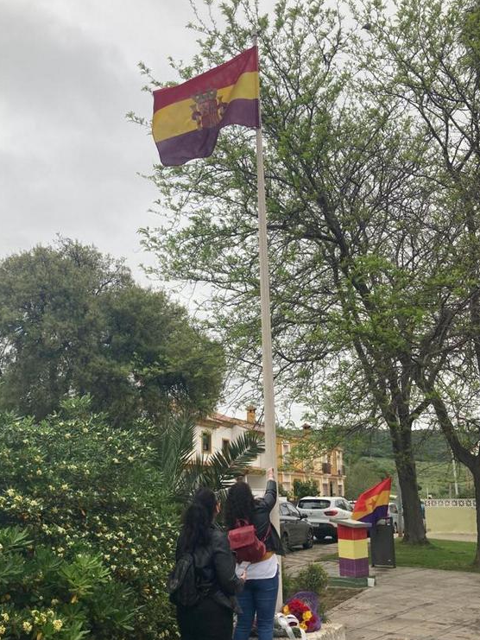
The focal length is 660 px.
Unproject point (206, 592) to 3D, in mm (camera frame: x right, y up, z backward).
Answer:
(-209, -1712, -4124)

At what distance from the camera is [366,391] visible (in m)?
12.5

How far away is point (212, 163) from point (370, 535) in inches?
344

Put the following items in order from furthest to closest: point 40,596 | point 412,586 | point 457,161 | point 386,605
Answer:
point 457,161, point 412,586, point 386,605, point 40,596

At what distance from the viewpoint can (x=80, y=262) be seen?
2826cm

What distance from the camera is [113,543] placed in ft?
16.1

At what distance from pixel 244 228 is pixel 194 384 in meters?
10.6

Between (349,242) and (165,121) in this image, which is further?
(349,242)

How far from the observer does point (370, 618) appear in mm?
8688

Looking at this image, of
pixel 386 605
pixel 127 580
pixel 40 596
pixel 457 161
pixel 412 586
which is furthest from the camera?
pixel 457 161

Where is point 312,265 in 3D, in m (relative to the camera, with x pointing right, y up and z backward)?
(1.56, 1.17, -14.45)

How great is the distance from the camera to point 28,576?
12.2 ft

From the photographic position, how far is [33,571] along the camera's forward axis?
3770 mm

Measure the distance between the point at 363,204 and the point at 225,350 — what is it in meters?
4.31

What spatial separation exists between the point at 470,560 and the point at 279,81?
1170cm

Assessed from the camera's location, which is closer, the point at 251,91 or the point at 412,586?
the point at 251,91

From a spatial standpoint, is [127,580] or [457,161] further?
[457,161]

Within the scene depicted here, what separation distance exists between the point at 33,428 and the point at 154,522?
4.15 feet

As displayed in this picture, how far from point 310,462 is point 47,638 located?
36.9ft

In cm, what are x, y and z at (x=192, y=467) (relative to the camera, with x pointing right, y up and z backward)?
(-54, -167, -745)

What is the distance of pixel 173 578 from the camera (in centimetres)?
419

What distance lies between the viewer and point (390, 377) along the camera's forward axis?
12384 millimetres

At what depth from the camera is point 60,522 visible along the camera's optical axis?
4.81m
